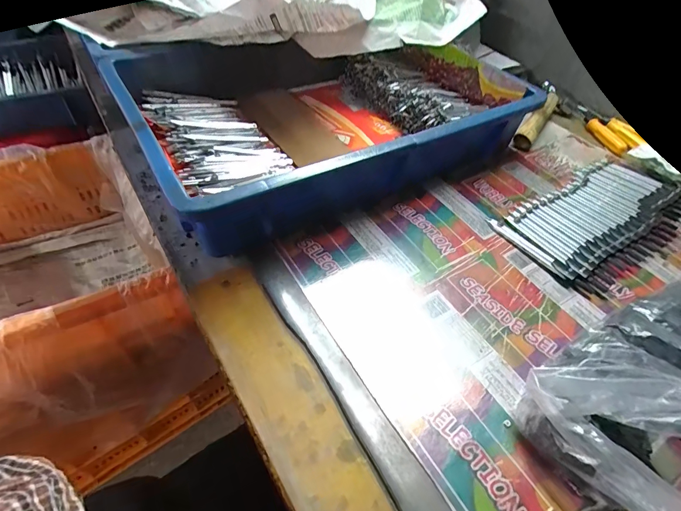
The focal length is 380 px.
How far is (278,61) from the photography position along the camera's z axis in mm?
481

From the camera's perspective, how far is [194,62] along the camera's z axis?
445 millimetres

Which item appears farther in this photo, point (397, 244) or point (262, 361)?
point (397, 244)

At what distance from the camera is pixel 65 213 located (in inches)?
26.52

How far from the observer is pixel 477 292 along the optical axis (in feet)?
1.091

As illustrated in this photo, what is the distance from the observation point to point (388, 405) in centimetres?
25.8

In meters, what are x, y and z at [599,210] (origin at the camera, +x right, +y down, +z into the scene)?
(0.281, -0.049, 0.408)

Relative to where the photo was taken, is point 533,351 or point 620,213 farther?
point 620,213

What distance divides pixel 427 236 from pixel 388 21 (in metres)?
0.286

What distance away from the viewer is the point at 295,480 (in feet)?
0.742

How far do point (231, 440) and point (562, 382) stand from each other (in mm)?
373

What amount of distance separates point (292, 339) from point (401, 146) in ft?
0.644

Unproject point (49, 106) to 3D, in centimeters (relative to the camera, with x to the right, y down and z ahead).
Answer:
(-52.2, -26.7, 67.3)

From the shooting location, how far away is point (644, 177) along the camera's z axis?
46.1 centimetres

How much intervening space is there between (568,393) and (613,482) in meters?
0.054

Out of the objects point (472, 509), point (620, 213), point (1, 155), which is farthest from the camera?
point (1, 155)

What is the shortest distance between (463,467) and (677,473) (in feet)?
0.471

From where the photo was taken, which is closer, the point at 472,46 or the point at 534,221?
the point at 534,221

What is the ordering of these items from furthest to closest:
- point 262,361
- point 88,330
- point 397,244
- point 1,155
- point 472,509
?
1. point 1,155
2. point 88,330
3. point 397,244
4. point 262,361
5. point 472,509

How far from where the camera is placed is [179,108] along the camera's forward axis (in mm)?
434

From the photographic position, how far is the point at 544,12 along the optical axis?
58.2cm

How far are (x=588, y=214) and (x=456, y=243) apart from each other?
0.518 feet

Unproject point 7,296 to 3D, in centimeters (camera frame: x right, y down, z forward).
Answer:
(-57.0, 7.0, 64.3)
